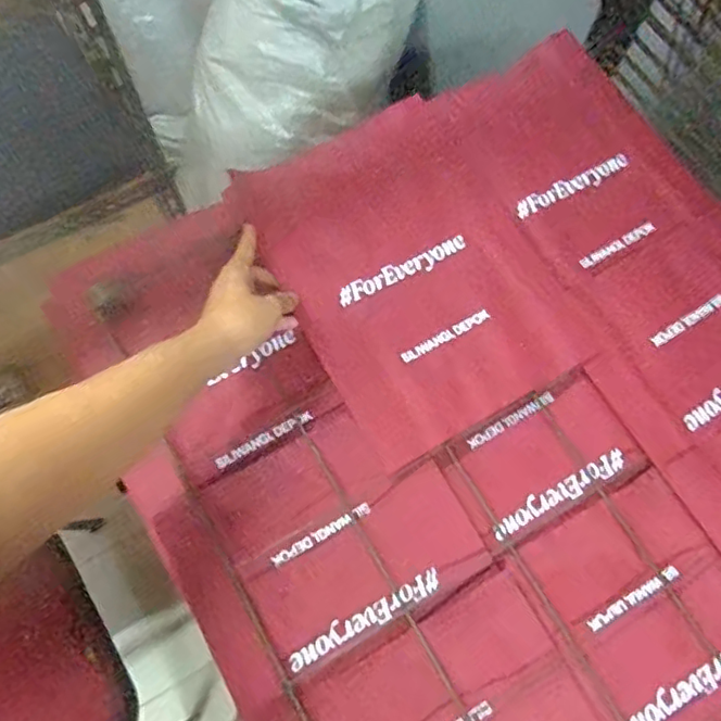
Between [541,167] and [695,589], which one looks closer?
[695,589]

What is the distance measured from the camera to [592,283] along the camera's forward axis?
647 millimetres

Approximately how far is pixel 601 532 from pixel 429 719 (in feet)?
0.73

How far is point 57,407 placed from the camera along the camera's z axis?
0.43 meters

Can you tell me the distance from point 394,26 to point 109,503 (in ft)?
3.73

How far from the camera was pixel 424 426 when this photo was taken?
59.3 cm

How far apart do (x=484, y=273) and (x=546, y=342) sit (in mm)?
94

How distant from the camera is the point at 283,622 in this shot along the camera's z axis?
1.805ft

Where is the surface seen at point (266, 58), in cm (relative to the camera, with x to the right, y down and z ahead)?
(-16.3, -52.6, 110.0)

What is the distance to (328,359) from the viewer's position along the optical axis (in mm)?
618

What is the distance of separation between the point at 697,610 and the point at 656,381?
0.686ft

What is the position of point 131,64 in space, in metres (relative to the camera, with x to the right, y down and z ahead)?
(-0.531, -0.687, 1.468)

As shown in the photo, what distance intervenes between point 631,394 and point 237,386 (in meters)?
0.38

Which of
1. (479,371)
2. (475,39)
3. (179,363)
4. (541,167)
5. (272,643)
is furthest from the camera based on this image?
(475,39)

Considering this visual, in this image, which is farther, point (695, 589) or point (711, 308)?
point (711, 308)

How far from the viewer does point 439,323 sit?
0.62m

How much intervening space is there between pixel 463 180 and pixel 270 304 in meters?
0.26

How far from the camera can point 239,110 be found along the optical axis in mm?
1196

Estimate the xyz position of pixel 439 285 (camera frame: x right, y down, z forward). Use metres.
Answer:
(0.080, -0.076, 0.639)

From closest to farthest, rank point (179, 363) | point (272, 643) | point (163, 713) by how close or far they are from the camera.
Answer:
point (179, 363) < point (272, 643) < point (163, 713)

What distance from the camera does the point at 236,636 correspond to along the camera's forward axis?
21.41 inches

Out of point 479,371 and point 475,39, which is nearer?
point 479,371

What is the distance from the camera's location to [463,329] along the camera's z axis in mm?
624
